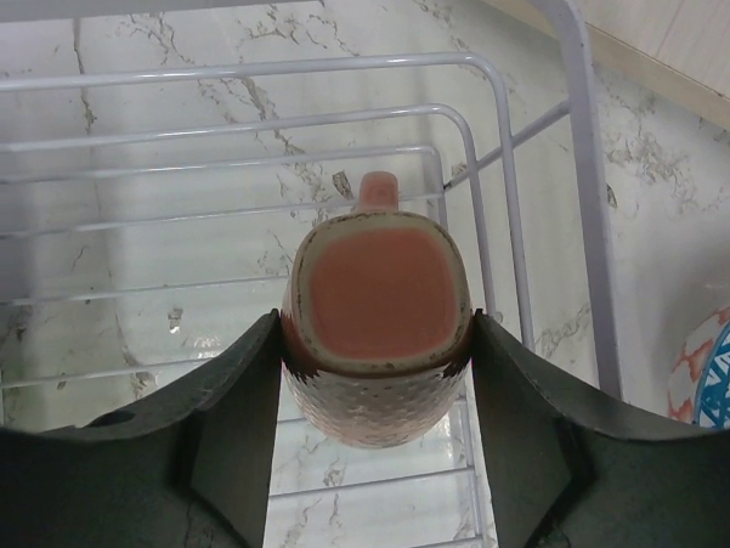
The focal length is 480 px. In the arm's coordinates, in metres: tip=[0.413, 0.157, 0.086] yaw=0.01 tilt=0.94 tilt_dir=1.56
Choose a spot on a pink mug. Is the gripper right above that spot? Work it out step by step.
Pink mug: pixel (377, 314)
Where the gripper would land: (379, 327)
Error right in the picture ≈ -0.002 m
Error up in the picture ≈ 0.005 m
Picture right, in the arm's axes = (cos(yaw), sin(yaw)) = (cos(0.01), sin(0.01)) = (1.000, 0.010)
Picture up, in the arm's axes = (-sin(yaw), cos(yaw)) = (-0.010, 1.000)
Move = error right × picture right + error up × picture up = -0.002 × (1.000, 0.010) + 0.005 × (-0.010, 1.000) = (-0.002, 0.005) m
Target = tip + move = (0.413, 0.157) + (-0.002, 0.005) = (0.411, 0.162) m
Distance to move = √((-0.002)² + 0.005²) = 0.005 m
Lined up (within 0.02 m)? 0.005 < 0.02, so yes
